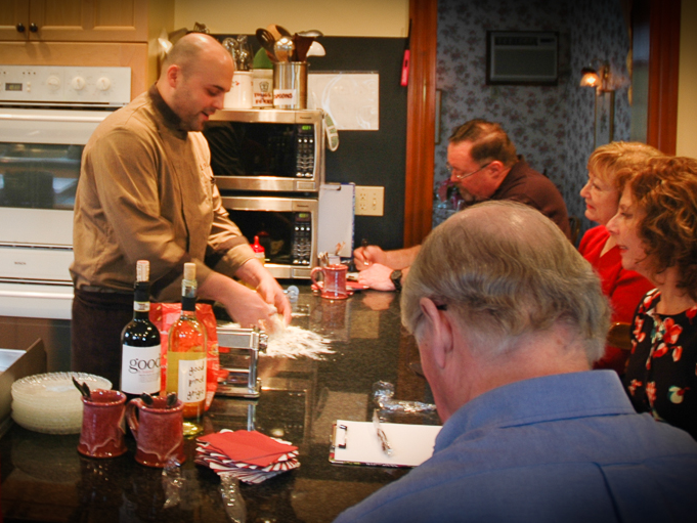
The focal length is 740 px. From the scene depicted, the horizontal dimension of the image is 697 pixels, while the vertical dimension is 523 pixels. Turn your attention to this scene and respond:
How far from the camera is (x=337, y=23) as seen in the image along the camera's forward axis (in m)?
3.97

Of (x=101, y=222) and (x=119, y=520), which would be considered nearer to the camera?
(x=119, y=520)

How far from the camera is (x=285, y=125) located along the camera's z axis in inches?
136

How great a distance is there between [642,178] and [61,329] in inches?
107

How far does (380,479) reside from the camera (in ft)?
4.29

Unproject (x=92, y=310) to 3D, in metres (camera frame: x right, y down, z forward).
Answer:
(-0.82, 0.16, 2.33)

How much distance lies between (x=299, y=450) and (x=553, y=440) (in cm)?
70

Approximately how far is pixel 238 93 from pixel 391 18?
1.01 metres

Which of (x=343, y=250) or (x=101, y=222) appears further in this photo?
(x=343, y=250)

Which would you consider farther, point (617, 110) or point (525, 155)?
point (525, 155)

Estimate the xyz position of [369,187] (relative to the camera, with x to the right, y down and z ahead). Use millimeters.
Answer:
(118, -407, 4072)

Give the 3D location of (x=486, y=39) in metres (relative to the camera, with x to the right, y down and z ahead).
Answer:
(0.79, -1.28, 4.26)

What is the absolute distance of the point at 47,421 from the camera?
1.41 m

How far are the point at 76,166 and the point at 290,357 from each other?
72.0 inches

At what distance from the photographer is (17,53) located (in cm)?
338

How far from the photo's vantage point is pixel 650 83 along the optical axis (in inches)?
122

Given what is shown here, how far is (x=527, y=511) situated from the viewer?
741mm

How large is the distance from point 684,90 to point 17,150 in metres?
2.93

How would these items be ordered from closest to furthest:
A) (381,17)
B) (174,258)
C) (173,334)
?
1. (173,334)
2. (174,258)
3. (381,17)

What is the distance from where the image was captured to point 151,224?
2149 millimetres

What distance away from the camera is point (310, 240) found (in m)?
3.54

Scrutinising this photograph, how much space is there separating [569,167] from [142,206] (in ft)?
9.52

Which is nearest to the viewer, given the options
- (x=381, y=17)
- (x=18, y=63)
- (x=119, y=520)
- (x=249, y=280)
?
(x=119, y=520)
